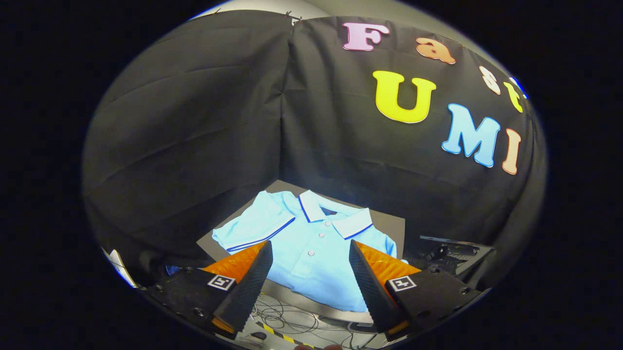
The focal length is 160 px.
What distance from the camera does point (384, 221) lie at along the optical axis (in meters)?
0.354

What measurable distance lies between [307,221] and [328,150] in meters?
0.655

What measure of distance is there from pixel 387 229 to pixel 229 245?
1.105ft

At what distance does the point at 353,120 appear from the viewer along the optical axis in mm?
765

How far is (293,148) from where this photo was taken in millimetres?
932

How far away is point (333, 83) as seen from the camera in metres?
0.681

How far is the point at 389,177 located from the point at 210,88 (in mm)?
1052

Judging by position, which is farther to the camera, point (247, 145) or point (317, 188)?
point (317, 188)

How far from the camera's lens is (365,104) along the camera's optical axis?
0.700 meters

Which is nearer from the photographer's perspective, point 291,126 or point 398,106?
point 398,106

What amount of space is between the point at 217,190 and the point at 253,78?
0.695 m

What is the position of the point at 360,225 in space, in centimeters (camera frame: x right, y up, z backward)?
(9.2, -10.3, -31.1)

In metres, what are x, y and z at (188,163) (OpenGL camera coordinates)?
(-0.590, 0.100, -0.554)

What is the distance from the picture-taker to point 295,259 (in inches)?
9.02

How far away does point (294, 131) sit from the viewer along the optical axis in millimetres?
871

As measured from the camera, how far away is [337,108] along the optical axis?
0.752m

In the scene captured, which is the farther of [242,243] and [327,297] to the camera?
[242,243]

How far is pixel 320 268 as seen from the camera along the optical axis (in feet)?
0.704

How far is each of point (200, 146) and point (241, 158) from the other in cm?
23.6

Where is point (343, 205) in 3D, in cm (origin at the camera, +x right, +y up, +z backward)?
(6.9, -6.9, -39.1)

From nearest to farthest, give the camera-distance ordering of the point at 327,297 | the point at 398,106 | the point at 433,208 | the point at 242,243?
1. the point at 327,297
2. the point at 242,243
3. the point at 398,106
4. the point at 433,208

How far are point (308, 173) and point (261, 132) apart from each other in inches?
16.10

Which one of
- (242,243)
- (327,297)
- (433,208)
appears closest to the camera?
(327,297)
